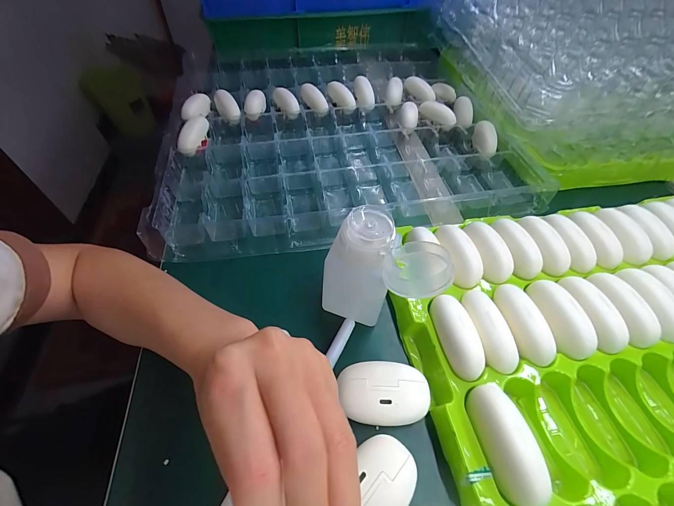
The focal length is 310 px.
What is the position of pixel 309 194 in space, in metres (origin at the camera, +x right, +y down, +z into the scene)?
(-0.034, -0.073, 0.381)

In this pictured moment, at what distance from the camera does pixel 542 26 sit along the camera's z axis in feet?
1.286

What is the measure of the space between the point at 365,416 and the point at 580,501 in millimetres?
136

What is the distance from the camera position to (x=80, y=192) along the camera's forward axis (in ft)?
4.824

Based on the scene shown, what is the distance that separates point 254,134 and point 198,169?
0.098 m

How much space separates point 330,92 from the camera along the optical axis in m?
0.467

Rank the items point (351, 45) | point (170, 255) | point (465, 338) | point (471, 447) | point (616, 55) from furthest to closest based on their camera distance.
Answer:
point (351, 45) → point (616, 55) → point (170, 255) → point (465, 338) → point (471, 447)

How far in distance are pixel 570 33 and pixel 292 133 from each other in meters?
0.385

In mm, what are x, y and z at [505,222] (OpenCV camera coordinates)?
(167, -31, 304)

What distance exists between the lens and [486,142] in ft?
1.349

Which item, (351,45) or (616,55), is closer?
(616,55)

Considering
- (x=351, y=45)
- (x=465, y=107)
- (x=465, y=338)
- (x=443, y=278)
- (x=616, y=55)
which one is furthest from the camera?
(x=351, y=45)

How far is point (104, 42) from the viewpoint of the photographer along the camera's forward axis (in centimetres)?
130.5

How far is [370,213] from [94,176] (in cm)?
174.4

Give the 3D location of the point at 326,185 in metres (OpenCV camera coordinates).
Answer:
(-0.013, -0.086, 0.391)

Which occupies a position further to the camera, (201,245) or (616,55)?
(616,55)

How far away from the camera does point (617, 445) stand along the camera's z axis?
0.230 metres

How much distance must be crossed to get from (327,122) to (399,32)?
321mm

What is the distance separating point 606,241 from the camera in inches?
11.86

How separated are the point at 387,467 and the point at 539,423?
0.125m

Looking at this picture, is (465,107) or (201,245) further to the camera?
(465,107)

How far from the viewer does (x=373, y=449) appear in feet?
0.675

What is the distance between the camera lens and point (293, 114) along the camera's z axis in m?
0.450
